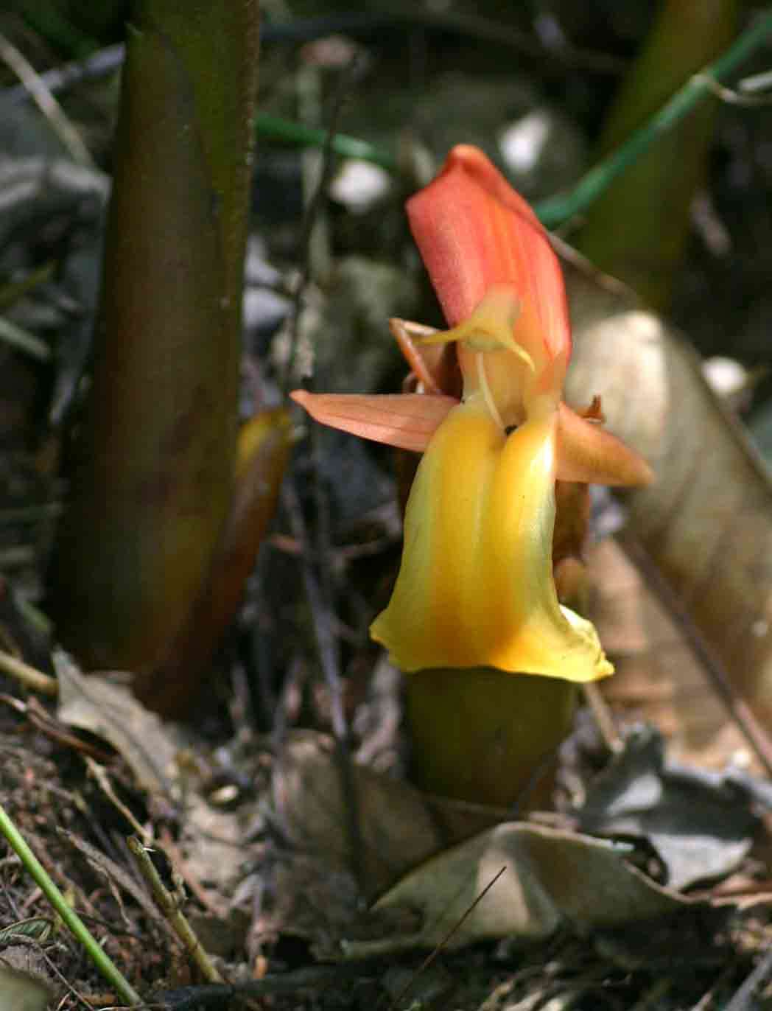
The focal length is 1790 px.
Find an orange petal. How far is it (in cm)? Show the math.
Pixel: (488, 250)
Edges: (437, 177), (567, 359)
Size in pixels = sqrt((567 - 437)**2 + (359 - 177)**2) = 224 px
Real size ~ 3.1 cm
Depth = focal length * real size / size in pixels = 1790 * 3.1 / 224 = 24.8 cm
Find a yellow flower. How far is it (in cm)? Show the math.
Pixel: (488, 442)
Edges: (476, 151), (492, 665)
Size in pixels = sqrt((492 - 476)**2 + (665 - 151)**2) = 514 px
Real size ~ 7.1 cm
Depth = focal length * real size / size in pixels = 1790 * 7.1 / 514 = 24.7 cm
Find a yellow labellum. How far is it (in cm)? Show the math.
Pixel: (485, 557)
Edges: (475, 396), (493, 666)
Size in pixels = sqrt((493 - 475)**2 + (666 - 396)**2) = 271 px
Real size ~ 3.7 cm
Depth = focal length * real size / size in pixels = 1790 * 3.7 / 271 = 24.4 cm
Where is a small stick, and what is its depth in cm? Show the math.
Pixel: (172, 910)
Edges: (128, 837), (215, 981)
Size in pixels = sqrt((215 - 128)**2 + (981 - 837)**2) = 168 px
Real size ~ 2.4 cm
Depth = focal length * real size / size in pixels = 1790 * 2.4 / 168 = 25.6 cm
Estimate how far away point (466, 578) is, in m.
0.242
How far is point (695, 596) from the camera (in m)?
0.342
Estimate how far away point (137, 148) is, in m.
0.273
